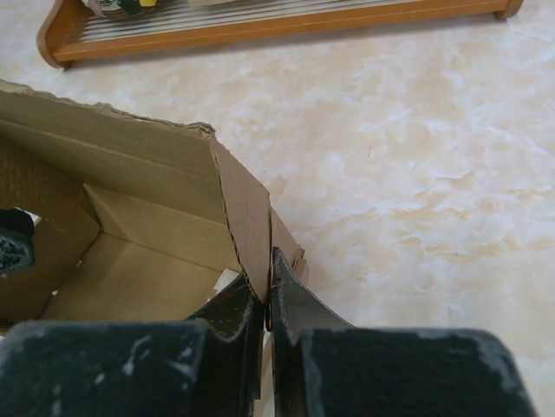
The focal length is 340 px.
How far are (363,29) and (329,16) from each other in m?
0.043

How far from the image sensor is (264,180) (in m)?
0.286

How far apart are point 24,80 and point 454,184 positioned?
48.8 centimetres

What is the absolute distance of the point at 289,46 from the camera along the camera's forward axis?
1.174 ft

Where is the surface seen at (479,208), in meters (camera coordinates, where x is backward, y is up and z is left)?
(-0.244, 0.002, -0.146)

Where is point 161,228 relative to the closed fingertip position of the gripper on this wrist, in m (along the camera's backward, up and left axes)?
(-0.090, 0.008, 0.078)

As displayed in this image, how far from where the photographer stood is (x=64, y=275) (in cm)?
26.0

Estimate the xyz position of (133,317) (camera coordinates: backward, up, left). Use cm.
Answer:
(-24.7, -7.8, 10.5)

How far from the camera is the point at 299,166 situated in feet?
0.938

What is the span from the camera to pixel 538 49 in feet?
0.994

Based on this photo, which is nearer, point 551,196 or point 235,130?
point 551,196

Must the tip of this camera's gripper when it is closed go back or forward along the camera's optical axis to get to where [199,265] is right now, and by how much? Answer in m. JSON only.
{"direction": "forward", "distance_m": 0.109}

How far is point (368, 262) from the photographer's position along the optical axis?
0.785 feet

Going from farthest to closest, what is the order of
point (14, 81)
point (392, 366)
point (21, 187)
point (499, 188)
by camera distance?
point (14, 81) → point (499, 188) → point (21, 187) → point (392, 366)

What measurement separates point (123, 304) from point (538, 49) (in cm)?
41.4

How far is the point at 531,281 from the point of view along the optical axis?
217mm

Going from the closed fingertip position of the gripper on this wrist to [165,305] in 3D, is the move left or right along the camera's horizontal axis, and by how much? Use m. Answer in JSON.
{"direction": "left", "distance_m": 0.079}

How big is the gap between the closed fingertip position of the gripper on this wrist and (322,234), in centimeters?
11.2

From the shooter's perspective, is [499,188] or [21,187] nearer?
[21,187]

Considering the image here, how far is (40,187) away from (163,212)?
76 mm

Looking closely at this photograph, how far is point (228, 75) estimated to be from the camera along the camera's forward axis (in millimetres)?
353

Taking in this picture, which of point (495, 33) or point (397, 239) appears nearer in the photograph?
point (397, 239)

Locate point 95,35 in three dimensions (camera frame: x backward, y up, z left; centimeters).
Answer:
(-42.0, 22.0, 22.7)

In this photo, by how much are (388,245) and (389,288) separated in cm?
3.1

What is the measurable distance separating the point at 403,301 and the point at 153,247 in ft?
0.617

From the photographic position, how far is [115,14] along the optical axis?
0.389 m

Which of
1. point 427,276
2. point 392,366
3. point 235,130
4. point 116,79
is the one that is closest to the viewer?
point 392,366
